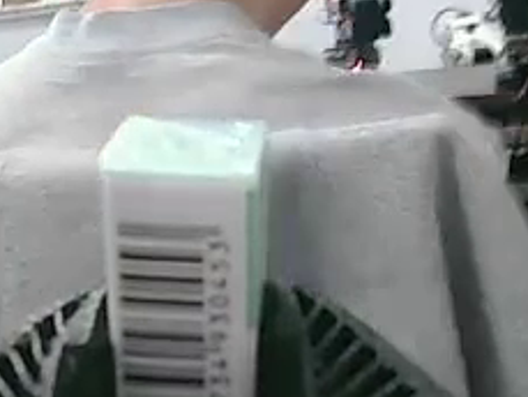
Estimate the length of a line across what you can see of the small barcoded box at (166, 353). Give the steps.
Physical span ≈ 1.7 cm
Edges: (114, 353), (257, 353)
Span in pixels = 257 − 114 = 143 px
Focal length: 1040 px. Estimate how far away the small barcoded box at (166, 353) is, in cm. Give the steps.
Distance = focal length × physical span ÷ span in pixels = 1040 × 1.7 ÷ 143 = 12.4 cm
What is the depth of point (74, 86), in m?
0.60
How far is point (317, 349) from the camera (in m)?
0.12
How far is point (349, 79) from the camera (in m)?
0.57
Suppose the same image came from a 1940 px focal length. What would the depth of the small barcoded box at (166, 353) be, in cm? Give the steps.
Distance = focal length × physical span ÷ span in pixels = 1940 × 1.7 ÷ 143 = 23.1 cm
